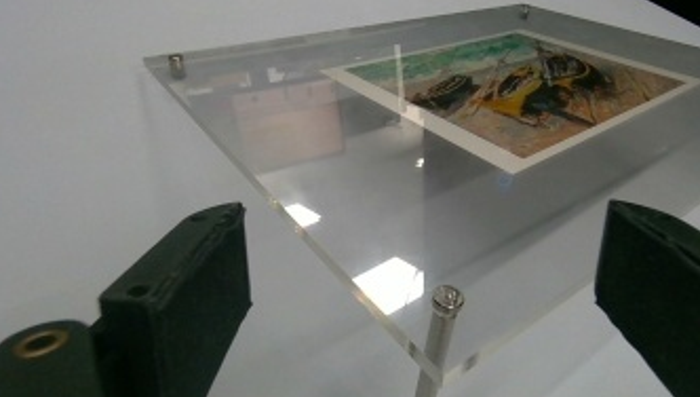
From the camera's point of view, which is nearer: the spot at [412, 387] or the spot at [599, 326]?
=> The spot at [412, 387]
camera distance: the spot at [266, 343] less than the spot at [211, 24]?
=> Yes
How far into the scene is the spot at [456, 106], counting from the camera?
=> ~20.9 cm
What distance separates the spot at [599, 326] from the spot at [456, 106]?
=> ~11.4 cm
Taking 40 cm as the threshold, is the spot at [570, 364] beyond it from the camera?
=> No
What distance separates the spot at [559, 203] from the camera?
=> ~14.9 cm
